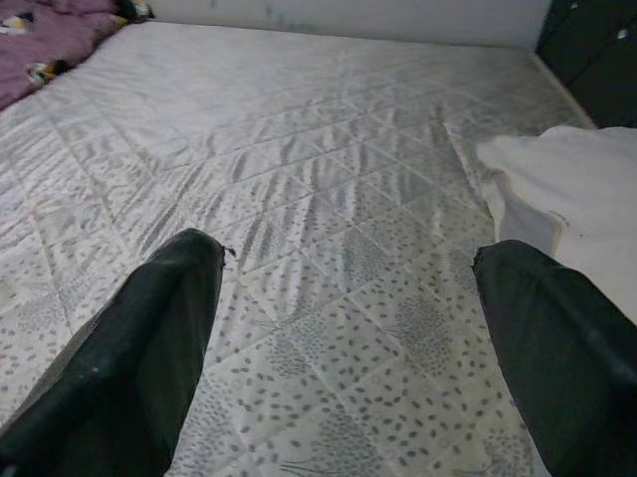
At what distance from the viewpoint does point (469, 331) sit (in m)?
0.487

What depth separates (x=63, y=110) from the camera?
0.871 meters

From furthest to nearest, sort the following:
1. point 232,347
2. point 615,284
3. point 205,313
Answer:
point 232,347 > point 615,284 > point 205,313

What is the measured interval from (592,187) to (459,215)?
0.209m

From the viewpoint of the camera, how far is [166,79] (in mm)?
1002

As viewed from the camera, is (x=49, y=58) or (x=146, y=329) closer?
(x=146, y=329)

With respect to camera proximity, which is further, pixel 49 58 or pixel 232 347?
pixel 49 58

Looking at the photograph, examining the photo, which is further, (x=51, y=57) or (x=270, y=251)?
(x=51, y=57)

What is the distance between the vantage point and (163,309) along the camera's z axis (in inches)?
2.60

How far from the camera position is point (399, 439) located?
1.276ft

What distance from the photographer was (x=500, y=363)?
0.093 meters

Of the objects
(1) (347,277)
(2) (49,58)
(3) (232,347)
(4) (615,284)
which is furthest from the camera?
(2) (49,58)

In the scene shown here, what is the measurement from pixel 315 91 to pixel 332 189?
40.1 cm

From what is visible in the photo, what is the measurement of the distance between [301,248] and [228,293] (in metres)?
0.122

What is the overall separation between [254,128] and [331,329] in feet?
1.656

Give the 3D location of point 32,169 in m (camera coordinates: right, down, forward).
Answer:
(-0.504, -0.118, 0.702)

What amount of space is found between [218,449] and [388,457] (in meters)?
0.159

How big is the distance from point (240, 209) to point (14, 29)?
1.020 meters

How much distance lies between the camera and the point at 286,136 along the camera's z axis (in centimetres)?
80.8

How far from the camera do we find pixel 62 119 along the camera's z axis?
0.841m

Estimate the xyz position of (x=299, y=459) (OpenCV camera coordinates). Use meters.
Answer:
(-0.019, 0.206, 0.371)

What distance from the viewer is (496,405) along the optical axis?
1.376 ft

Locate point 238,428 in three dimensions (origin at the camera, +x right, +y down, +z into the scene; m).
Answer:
(-0.079, 0.186, 0.388)
